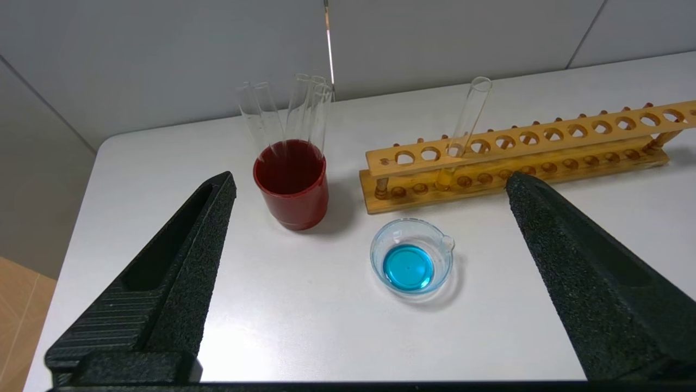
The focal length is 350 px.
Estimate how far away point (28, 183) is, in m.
0.62
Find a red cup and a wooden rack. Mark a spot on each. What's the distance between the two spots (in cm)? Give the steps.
Red cup: at (291, 175), depth ≈ 44.3 cm
Wooden rack: at (585, 147), depth ≈ 40.8 cm
Offset across the image ≈ 35.1 cm
Depth offset = 44.3 - 40.8 = 3.5 cm
Total distance = sqrt(offset across the image^2 + depth offset^2) = sqrt(35.1^2 + 3.5^2) = 35.3 cm
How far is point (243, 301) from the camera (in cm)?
40.7
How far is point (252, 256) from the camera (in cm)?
43.7
